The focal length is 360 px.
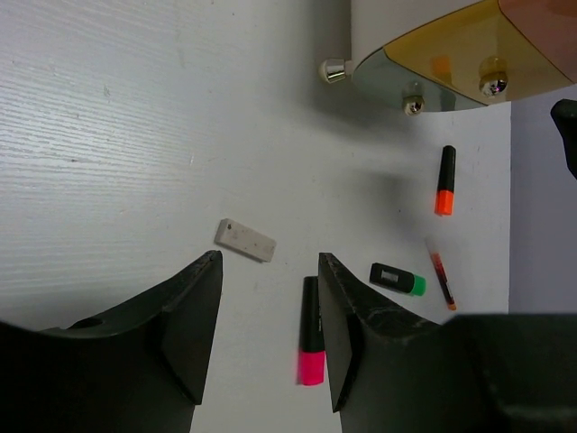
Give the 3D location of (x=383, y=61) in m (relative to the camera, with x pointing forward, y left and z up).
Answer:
(0.287, -0.083, 0.129)

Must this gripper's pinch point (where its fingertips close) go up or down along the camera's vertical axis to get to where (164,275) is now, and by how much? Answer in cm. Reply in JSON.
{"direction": "down", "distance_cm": 2.4}

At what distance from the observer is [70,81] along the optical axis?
0.729 ft

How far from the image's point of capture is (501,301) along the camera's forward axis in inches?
27.53

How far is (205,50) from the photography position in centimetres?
28.2

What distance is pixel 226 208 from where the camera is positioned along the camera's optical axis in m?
0.30

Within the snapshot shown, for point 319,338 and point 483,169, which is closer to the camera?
point 319,338

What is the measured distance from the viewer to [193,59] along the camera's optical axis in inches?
10.85

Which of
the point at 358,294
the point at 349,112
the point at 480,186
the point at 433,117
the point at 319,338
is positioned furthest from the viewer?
the point at 480,186

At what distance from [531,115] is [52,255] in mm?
889

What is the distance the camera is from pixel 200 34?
279mm

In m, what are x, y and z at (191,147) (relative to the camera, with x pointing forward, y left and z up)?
(0.276, 0.070, 0.056)

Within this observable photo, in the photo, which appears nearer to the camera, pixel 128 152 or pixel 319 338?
pixel 128 152

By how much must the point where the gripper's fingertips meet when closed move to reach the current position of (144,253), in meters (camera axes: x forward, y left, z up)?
(0.104, 0.093, -0.007)

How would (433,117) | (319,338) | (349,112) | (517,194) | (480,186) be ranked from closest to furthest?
1. (319,338)
2. (349,112)
3. (433,117)
4. (480,186)
5. (517,194)

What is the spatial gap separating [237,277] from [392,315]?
0.23 m

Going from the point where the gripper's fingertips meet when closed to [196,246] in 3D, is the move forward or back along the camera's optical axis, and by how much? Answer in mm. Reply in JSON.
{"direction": "forward", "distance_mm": 129}

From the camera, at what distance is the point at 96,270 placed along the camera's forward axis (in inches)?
9.17

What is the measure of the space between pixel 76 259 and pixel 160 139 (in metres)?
0.10

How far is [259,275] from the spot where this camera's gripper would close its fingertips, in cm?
17.2

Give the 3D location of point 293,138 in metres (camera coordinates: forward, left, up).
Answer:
(0.344, -0.011, 0.079)

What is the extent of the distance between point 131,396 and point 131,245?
0.650ft

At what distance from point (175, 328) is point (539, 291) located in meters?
0.85

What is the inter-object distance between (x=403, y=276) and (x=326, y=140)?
199mm

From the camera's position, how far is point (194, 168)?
0.28 meters

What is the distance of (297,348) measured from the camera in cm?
34.7

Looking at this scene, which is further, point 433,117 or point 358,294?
point 433,117
